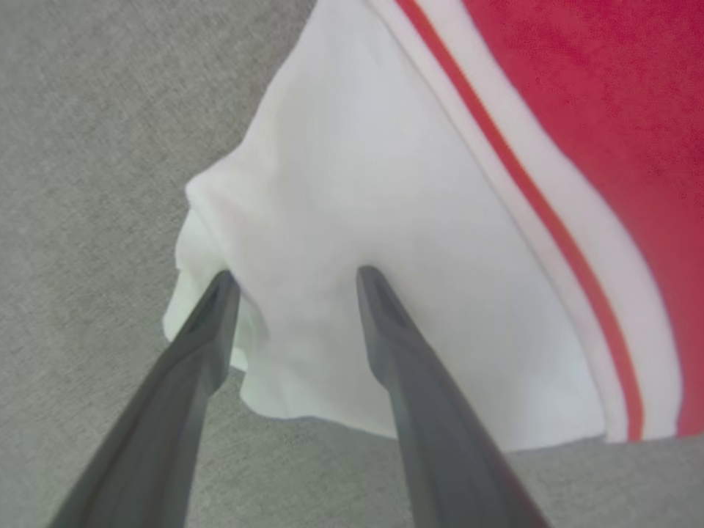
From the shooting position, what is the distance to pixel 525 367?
0.351 feet

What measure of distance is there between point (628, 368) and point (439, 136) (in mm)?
81

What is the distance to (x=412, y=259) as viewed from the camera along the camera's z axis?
0.338 ft

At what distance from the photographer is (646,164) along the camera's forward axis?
9.4 cm

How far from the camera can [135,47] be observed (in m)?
0.099

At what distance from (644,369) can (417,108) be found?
0.093 metres

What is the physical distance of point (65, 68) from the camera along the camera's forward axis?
4.04 inches

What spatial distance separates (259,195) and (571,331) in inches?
3.73

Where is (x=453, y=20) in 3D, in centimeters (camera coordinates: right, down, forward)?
(2.5, -6.1, 9.0)

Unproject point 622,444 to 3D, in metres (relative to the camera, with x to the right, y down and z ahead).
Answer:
(0.078, 0.052, 0.109)

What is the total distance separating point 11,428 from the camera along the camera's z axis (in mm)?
129

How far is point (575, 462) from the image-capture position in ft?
0.366

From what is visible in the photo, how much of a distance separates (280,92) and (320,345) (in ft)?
0.240

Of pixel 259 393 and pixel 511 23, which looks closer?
pixel 511 23

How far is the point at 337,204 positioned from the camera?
0.331 feet

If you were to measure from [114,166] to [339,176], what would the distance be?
72 mm

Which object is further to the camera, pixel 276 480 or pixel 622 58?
pixel 276 480

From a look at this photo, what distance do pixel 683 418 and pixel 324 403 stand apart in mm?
102

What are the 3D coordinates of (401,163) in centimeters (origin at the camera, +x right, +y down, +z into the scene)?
(1.3, -2.7, 9.8)

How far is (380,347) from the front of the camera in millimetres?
82
